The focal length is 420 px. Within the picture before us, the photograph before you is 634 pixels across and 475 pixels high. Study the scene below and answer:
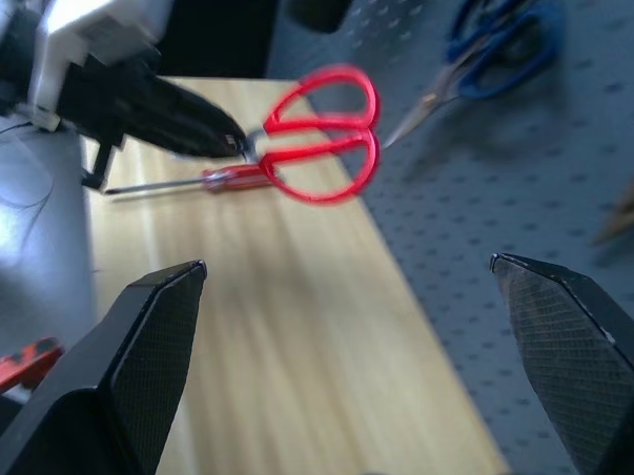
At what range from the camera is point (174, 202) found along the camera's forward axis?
1.356 feet

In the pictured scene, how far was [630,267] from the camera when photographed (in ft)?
0.762

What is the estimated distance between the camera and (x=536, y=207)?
11.02 inches

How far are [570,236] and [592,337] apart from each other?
22.5cm

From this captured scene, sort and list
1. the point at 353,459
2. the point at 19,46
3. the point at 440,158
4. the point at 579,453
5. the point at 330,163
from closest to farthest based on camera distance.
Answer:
the point at 579,453, the point at 19,46, the point at 353,459, the point at 440,158, the point at 330,163

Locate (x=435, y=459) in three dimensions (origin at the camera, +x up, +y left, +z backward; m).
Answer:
(-0.175, -0.094, -0.326)

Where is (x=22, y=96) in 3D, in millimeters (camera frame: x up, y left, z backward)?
(71, 147, -204)

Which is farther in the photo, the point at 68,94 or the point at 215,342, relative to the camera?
the point at 215,342

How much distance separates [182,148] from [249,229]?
157 mm

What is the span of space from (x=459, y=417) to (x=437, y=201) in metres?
0.187

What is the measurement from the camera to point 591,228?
0.249 meters

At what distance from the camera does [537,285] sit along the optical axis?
0.087 meters

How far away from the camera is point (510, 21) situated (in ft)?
0.867

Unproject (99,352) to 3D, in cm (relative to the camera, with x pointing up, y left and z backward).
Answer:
(-1.8, 3.4, -6.5)

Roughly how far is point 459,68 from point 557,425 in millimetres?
262

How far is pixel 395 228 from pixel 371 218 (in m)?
0.045

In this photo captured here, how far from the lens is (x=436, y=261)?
38.1cm

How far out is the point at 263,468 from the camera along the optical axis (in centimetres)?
29.0

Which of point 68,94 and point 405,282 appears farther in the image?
point 405,282

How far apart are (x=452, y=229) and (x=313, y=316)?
0.472ft

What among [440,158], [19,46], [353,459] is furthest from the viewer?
[440,158]

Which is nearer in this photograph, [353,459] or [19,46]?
[19,46]

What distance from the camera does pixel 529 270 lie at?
9.0cm
